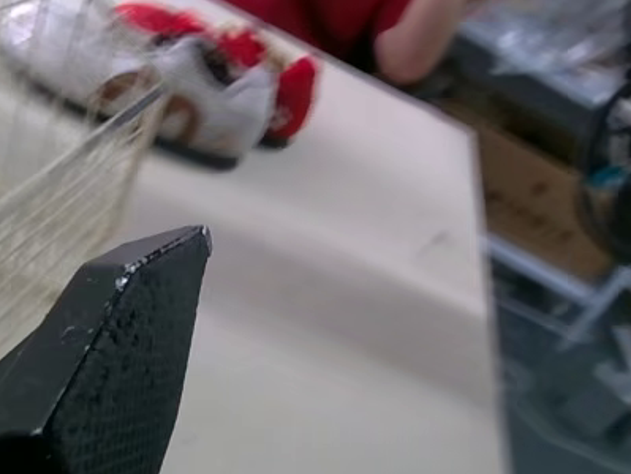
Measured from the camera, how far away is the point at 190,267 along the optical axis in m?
0.093

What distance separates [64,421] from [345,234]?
0.358 metres

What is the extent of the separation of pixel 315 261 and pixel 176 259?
29.2cm

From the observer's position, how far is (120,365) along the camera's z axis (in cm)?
7.1

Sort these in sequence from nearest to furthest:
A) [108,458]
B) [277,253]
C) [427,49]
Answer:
[108,458] → [277,253] → [427,49]

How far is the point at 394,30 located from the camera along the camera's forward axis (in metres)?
0.977

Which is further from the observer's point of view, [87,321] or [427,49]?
[427,49]

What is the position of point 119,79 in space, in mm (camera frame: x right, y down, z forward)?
(-112, -90, 364)

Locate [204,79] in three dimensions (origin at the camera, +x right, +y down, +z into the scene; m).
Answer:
(-0.066, -0.096, 0.381)

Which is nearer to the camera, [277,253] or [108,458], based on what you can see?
[108,458]

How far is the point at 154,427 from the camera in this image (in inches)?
3.13

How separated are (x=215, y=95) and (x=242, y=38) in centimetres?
8.3

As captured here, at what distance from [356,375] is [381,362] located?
21mm

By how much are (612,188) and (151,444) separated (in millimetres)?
344

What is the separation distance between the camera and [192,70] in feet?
1.244

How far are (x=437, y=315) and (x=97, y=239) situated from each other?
21.0 centimetres

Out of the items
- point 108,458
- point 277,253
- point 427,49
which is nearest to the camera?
point 108,458

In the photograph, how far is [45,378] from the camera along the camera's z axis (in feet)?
0.206

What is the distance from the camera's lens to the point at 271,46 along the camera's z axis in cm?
45.5

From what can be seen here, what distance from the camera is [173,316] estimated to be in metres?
0.086

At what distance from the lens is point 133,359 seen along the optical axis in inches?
2.90

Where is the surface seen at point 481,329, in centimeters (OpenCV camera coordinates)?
(10.4, 5.8, 38.9)
